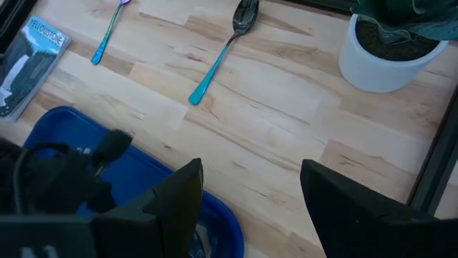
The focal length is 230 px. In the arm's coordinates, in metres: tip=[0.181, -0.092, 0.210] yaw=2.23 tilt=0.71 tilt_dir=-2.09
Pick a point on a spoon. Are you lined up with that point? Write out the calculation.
Spoon: at (245, 15)
Spot straight below the gripper: (293, 190)
Gap right in the image ≈ -0.054 m
Gap up in the image ≈ 0.275 m
Image right, in the arm's axes = (cos(yaw), sin(yaw)) = (cos(2.23), sin(2.23)) = (-0.612, 0.790)
Image up, in the arm's axes = (-sin(yaw), cos(yaw)) = (-0.790, -0.612)
Move = gap right × image right + gap up × image up = -0.054 × (-0.612, 0.790) + 0.275 × (-0.790, -0.612) = (-0.184, -0.211) m
Target = tip + move = (0.181, -0.092) + (-0.184, -0.211) = (-0.003, -0.303) m
Distance to move = √((-0.184)² + (-0.211)²) = 0.280 m
Lined up (within 0.02 m)? 0.280 ≥ 0.02, so no
